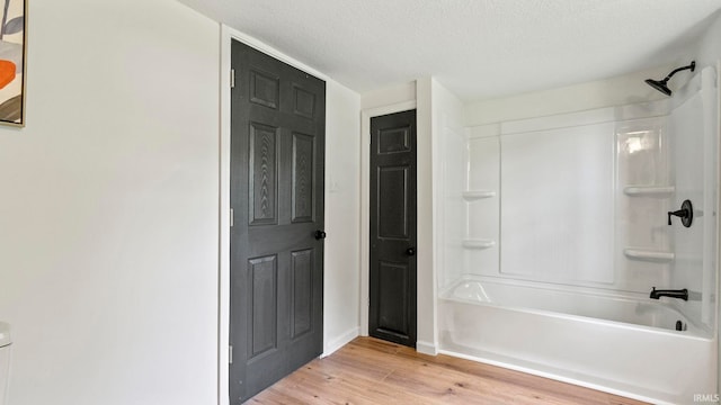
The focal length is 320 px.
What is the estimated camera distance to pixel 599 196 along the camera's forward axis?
277cm

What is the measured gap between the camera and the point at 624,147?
105 inches

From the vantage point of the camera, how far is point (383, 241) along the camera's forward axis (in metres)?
2.94

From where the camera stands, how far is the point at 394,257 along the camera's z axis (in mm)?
2869

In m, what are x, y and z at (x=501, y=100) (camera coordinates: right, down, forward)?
(1.39, -1.00, 3.19)

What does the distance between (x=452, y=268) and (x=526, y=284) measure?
73 cm

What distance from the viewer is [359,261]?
303 centimetres

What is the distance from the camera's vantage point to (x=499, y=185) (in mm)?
3232

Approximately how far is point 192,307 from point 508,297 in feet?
9.04

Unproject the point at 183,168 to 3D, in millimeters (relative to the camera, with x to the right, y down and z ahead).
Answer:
(-910, -176, 1667)

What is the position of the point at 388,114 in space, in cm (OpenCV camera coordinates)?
(25, -80, 293)

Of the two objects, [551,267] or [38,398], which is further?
[551,267]

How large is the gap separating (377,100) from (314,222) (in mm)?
1274

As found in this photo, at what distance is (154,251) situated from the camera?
1.55 m

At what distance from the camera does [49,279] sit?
48.3 inches

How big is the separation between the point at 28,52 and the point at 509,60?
2.58 metres

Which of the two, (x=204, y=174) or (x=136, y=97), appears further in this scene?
(x=204, y=174)

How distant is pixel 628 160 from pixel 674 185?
35 cm

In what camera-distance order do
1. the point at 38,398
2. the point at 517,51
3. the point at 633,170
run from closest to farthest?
the point at 38,398 < the point at 517,51 < the point at 633,170

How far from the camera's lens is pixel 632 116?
2.62 meters

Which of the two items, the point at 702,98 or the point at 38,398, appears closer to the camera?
the point at 38,398

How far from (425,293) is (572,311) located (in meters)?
1.35

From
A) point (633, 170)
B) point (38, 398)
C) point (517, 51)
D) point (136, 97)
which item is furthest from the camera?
point (633, 170)
